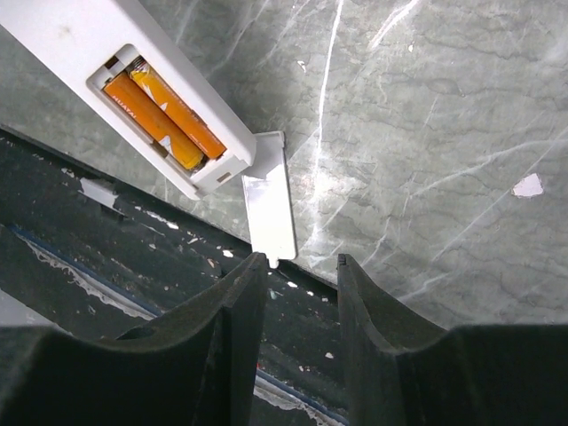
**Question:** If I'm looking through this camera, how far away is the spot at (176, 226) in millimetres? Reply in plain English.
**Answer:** Roughly 220mm from the viewpoint.

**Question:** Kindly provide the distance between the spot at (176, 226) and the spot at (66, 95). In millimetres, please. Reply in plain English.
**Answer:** Straight line: 103mm.

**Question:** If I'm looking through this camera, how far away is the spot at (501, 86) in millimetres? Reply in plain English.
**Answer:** That's 133mm.

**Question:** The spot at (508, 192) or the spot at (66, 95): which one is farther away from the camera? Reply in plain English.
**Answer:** The more distant is the spot at (66, 95).

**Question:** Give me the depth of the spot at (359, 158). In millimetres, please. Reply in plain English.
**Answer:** 163mm, roughly.

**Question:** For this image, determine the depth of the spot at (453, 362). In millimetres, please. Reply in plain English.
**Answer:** 31mm, roughly.

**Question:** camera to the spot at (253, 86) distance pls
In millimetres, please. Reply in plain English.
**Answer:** It's about 178mm away.

